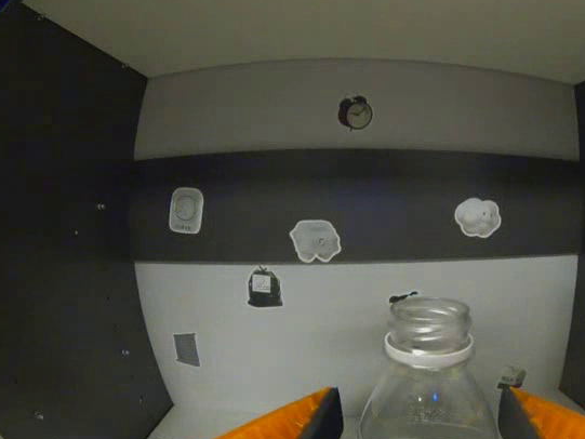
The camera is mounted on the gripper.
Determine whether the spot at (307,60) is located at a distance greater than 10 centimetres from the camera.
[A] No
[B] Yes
B
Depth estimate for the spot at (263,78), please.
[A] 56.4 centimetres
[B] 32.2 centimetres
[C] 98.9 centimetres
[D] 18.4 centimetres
B
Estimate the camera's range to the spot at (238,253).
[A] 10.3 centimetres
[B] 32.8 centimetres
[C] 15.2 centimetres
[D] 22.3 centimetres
B
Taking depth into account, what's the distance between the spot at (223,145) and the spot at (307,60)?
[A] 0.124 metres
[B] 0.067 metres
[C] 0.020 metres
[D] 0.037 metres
A
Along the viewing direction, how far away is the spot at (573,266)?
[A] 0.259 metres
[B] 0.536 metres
A
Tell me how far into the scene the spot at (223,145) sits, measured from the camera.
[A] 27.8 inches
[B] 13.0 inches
B
